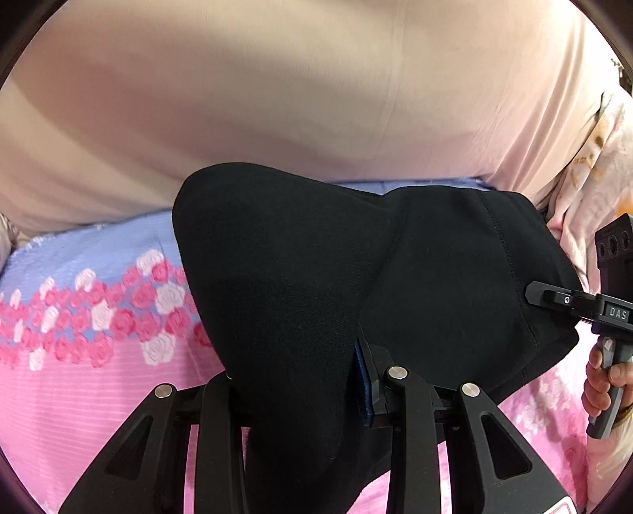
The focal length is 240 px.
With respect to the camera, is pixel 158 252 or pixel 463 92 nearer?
pixel 463 92

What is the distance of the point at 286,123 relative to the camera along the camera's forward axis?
19.9cm

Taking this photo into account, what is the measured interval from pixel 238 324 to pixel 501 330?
6.72 inches

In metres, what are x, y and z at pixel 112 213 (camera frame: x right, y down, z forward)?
(-0.276, -0.069, 0.241)

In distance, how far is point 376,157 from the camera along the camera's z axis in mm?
266

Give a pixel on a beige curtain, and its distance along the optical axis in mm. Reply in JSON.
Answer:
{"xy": [277, 99], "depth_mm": 172}

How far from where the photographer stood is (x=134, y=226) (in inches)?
10.74

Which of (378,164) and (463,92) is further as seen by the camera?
(378,164)

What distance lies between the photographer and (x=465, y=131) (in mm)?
233

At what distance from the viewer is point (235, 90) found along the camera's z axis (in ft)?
0.51

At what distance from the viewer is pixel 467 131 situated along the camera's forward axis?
0.770 feet

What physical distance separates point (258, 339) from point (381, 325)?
0.255ft

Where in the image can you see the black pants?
(296, 256)

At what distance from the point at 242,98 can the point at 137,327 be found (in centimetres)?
23.4

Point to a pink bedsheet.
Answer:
[79, 395]

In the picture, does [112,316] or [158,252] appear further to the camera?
[158,252]

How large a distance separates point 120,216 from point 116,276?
0.09 metres

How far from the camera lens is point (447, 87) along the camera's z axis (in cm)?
17.6

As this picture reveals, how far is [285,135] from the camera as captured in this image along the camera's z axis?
0.696 ft

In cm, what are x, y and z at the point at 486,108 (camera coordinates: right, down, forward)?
(20.8, -19.1, 20.0)
